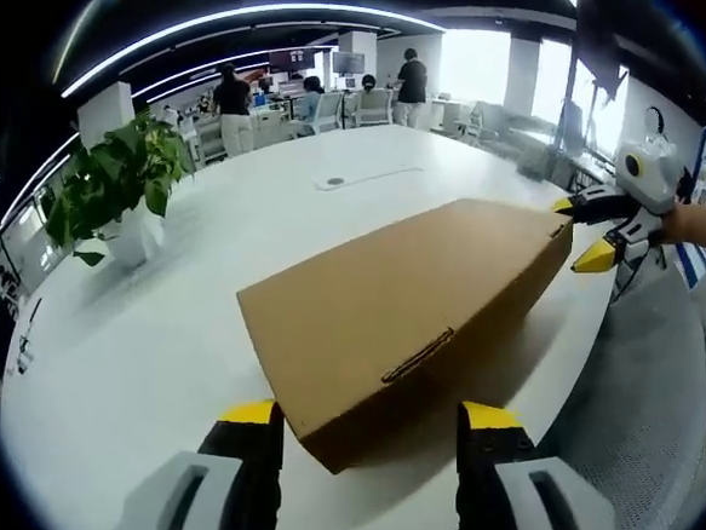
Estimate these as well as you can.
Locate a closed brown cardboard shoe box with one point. (408,298)
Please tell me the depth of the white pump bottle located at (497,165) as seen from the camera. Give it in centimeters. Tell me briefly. This image doesn't seem to have a white pump bottle in it.
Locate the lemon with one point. I can't answer that: there isn't a lemon in the photo.
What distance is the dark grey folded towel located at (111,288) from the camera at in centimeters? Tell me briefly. I can't tell, because I don't see any dark grey folded towel.
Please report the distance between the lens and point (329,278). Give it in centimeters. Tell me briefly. Maybe 16.8 centimeters.
